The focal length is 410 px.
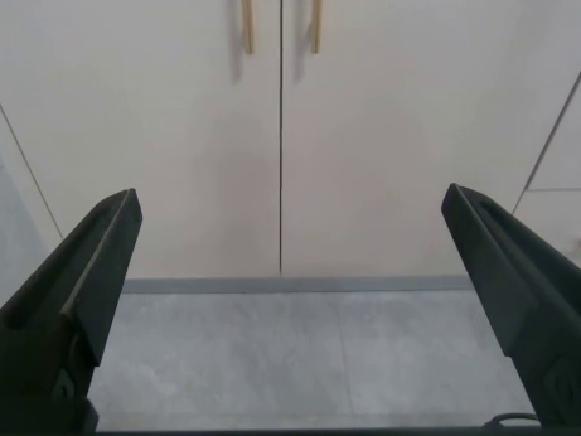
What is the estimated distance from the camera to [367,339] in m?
0.871

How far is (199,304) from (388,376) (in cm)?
42.8

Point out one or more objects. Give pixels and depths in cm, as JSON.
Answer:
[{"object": "double cabinet doors", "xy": [281, 114], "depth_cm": 59.5}]

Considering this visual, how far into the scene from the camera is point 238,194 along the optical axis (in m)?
0.692

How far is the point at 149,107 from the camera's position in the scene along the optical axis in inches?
22.58

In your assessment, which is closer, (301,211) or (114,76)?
(114,76)

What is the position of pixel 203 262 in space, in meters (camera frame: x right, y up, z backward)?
(-0.174, -0.088, -0.806)

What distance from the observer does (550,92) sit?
1.957ft

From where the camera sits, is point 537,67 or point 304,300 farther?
point 304,300

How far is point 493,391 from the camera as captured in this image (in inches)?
31.58

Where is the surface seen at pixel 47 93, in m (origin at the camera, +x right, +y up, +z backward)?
(-0.341, 0.174, -0.551)

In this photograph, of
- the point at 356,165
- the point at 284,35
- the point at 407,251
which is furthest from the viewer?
the point at 407,251

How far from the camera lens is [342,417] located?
0.749 meters

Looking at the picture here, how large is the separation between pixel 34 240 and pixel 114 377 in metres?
0.308

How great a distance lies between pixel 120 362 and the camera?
81.1 centimetres

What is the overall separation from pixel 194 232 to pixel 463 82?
493 mm

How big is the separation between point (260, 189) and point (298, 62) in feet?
0.729

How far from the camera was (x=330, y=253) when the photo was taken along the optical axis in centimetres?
80.6
